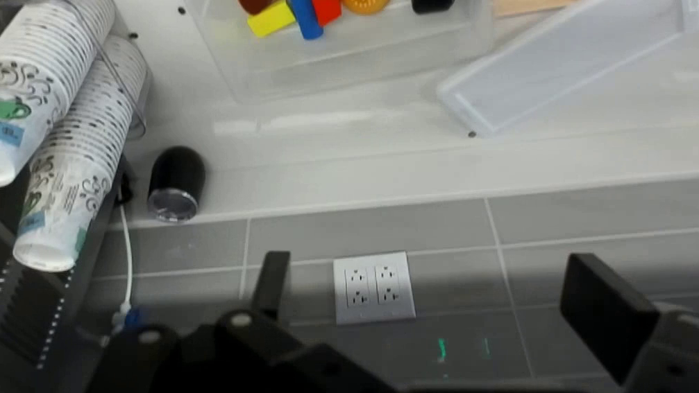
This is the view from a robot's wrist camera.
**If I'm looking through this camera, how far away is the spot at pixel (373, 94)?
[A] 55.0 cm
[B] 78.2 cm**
[B]

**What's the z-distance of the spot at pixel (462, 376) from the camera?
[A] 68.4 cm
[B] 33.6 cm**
[A]

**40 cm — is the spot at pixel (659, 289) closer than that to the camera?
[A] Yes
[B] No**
[B]

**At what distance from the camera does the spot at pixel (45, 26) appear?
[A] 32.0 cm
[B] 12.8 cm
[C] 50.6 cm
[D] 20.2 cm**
[C]

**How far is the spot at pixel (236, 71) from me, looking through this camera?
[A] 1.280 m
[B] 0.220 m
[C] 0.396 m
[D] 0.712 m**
[D]

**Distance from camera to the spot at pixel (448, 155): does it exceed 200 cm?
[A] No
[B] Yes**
[A]

